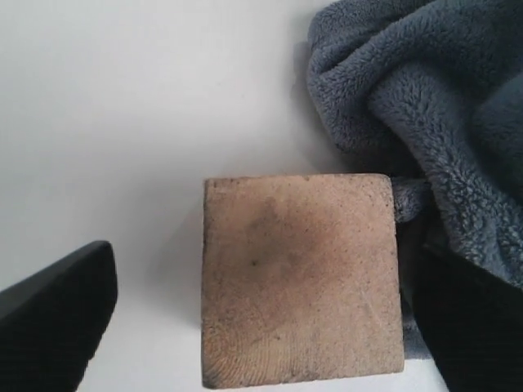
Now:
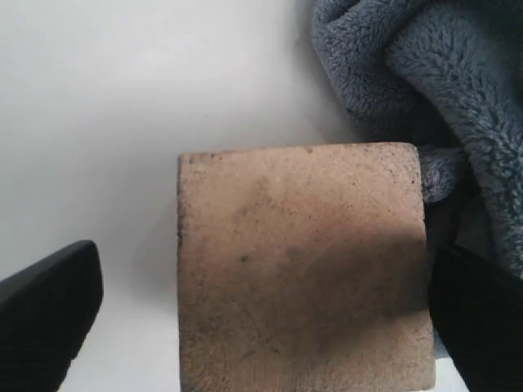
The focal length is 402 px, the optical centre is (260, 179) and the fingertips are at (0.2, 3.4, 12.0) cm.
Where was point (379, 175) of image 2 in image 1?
[361, 199]
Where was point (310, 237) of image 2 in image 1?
[306, 246]
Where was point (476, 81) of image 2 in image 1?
[436, 127]
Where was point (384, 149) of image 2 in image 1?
[365, 178]
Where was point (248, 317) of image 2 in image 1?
[256, 310]
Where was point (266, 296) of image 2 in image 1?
[271, 293]
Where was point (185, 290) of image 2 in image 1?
[207, 287]
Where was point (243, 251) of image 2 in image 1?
[254, 256]
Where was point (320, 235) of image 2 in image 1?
[314, 245]
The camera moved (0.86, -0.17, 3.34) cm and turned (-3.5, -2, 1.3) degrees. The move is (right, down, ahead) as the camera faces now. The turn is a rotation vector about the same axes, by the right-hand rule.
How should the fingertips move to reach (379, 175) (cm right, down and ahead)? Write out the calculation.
In image 1: (361, 199)
Lens distortion: small
Corrected for the turn = (361, 199) rotated by (3.5, 2, -1.3) degrees = (376, 172)
Parallax in x = 376 - 379 = -3 px, too small to triangulate
Estimated depth ≈ 12.7 cm
Right of the camera = (x - centre x) * depth / focal length = (379 - 260) * 12.7 / 402 = 3.8 cm
Down from the camera = (y - centre y) * depth / focal length = (175 - 179) * 12.7 / 402 = -0.1 cm
Offset = (right, down, depth) - fingertips = (3.8, -0.1, 12.7) - (0.2, 3.4, 12.0) = (3.6, -3.5, 0.7) cm
Between the fingers? no
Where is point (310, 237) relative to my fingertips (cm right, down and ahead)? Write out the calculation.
In image 1: (306, 246)
Lens distortion: small
Corrected for the turn = (306, 246) rotated by (3.5, 2, -1.3) degrees = (321, 220)
Parallax in y = 220 - 237 = -17 px
Pixels from centre = 220 - 179 = 41 px
Depth = (focal length * move down - pixels from centre * move ahead) / parallax = (402 * (-0.17) - 41 * 3.34) / (-17) = (-68.34 - 136.94) / (-17) = -205.28 / (-17) = 12.1 cm
Right of the camera = (x - centre x) * depth / focal length = (310 - 260) * 12.1 / 402 = 1.5 cm
Down from the camera = (y - centre y) * depth / focal length = (237 - 179) * 12.1 / 402 = 1.7 cm
Offset = (right, down, depth) - fingertips = (1.5, 1.7, 12.1) - (0.2, 3.4, 12.0) = (1.3, -1.7, 0.1) cm
Between the fingers? maybe
